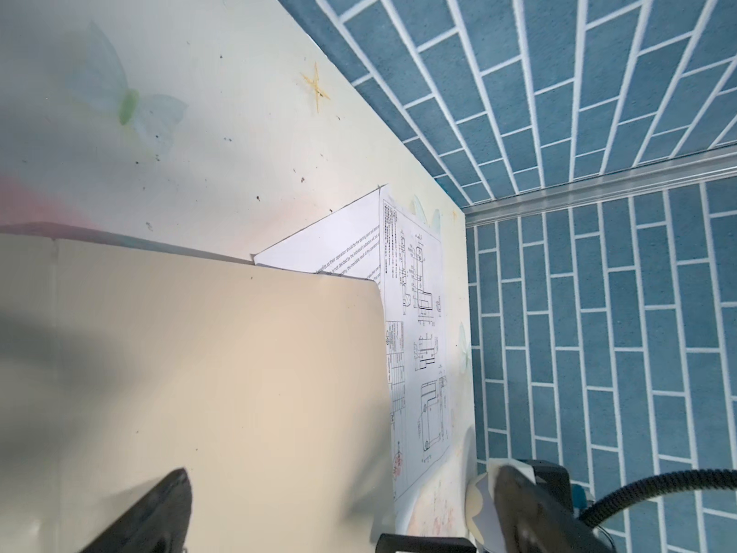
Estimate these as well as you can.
Relative to the camera, the point at (551, 394) sits at a depth of 23.6 inches.
Of the point at (436, 331) and the point at (636, 256), nearest the camera position is the point at (436, 331).
Between the point at (310, 85) and the point at (509, 152), the object deeper in the scene is the point at (509, 152).
The point at (477, 88) lies at roughly 14.0 inches from the camera.
In this image, the depth of the point at (699, 41) is roughly 12.7 inches.
